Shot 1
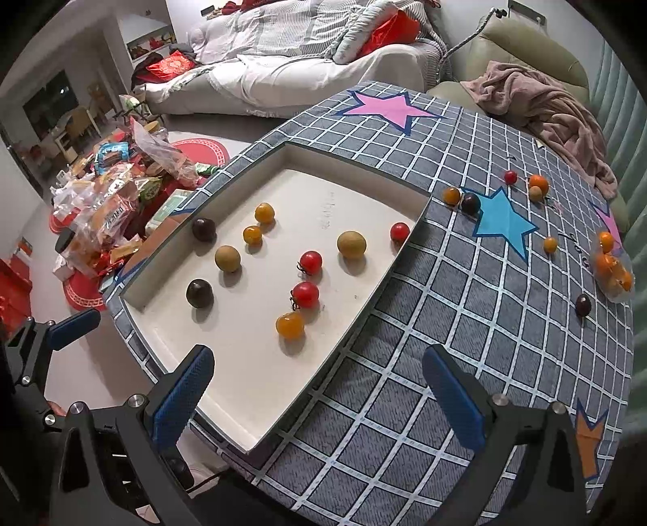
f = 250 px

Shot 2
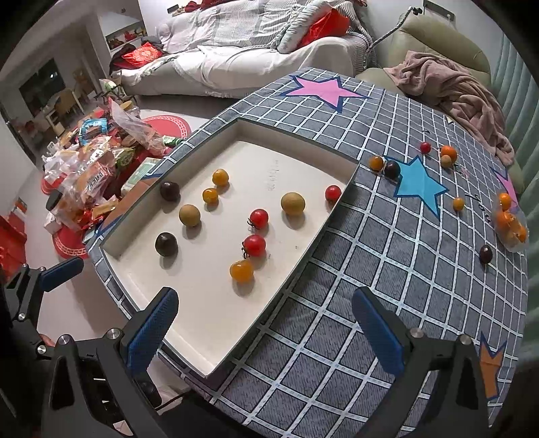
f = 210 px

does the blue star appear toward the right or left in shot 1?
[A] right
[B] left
[A]
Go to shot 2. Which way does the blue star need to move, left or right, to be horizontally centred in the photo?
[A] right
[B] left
[B]
